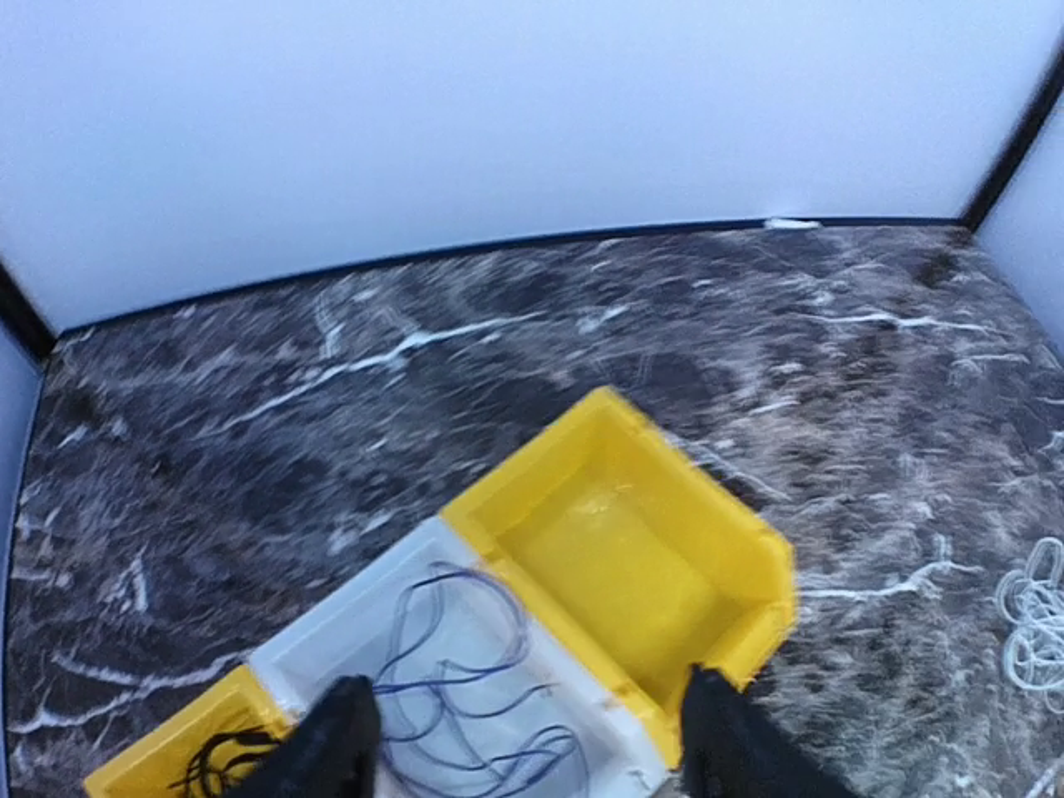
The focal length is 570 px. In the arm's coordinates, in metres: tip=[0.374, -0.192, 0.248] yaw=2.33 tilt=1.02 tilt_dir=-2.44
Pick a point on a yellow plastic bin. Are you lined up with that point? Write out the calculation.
Yellow plastic bin: pixel (649, 569)
Spot straight below the gripper: (492, 733)
Offset right in the picture: about 0.098 m
Offset up in the picture: about 0.099 m
Picture right, in the arm's axes = (cos(yaw), sin(yaw)) = (cos(2.33), sin(2.33)) = (-0.688, 0.725)
Picture up, in the arm's axes = (-sin(yaw), cos(yaw)) = (-0.725, -0.688)
Move = offset right * picture right + offset up * picture up = 0.098 * (-0.688, 0.725) + 0.099 * (-0.725, -0.688) = (-0.139, 0.003) m
Goal = tip + move = (0.374, -0.192) + (-0.139, 0.003) = (0.235, -0.189) m
Distance to move = sqrt((-0.139)^2 + 0.003^2) = 0.139 m
Lined up (within 0.02 m)? 0.139 >= 0.02, so no
